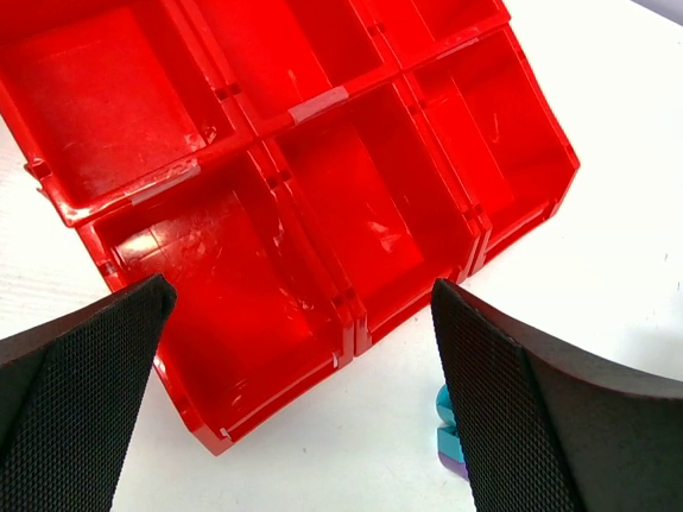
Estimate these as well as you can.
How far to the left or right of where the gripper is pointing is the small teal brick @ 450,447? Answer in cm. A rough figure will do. 12 cm right
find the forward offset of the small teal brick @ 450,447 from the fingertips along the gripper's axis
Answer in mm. approx. 26 mm
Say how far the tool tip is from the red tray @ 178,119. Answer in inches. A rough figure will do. approx. 10 in
